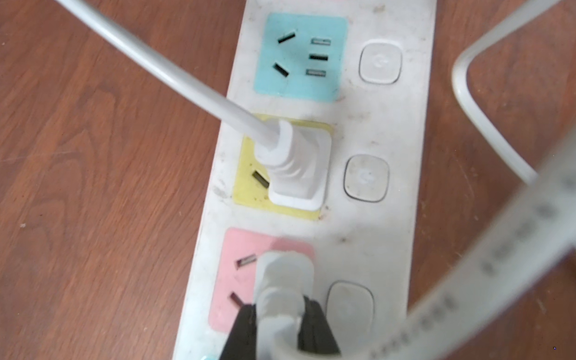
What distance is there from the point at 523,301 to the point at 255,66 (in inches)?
5.46

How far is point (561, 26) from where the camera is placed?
13.8 centimetres

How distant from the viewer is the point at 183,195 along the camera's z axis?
0.497 feet

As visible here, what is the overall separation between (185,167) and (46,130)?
0.08 meters

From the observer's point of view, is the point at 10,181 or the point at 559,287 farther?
the point at 10,181

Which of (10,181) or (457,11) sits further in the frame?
(10,181)

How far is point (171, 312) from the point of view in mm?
147

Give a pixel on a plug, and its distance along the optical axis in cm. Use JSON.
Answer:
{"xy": [297, 165], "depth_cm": 9.1}

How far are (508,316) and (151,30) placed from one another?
0.21 metres

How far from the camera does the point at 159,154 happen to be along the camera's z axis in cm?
15.5

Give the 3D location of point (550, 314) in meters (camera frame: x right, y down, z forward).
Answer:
(0.104, 0.049, 0.129)

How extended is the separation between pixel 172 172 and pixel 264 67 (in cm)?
6.9

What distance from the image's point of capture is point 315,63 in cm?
11.8

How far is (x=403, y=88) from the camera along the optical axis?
0.11 metres

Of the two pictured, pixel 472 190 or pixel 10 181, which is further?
pixel 10 181

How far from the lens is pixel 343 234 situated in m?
0.11

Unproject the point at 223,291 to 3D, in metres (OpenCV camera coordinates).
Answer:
(-0.023, 0.036, 0.114)

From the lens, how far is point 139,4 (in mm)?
166
